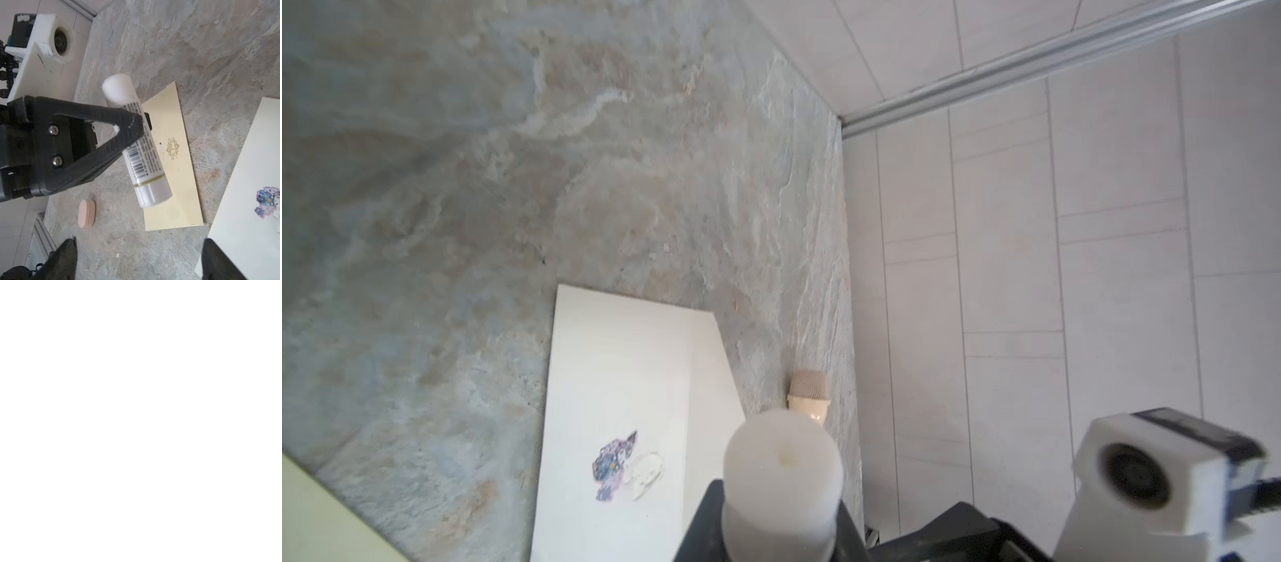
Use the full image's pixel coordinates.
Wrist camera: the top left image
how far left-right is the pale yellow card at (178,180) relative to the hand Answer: right by 0.070 m
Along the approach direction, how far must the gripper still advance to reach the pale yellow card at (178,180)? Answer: 0.172 m
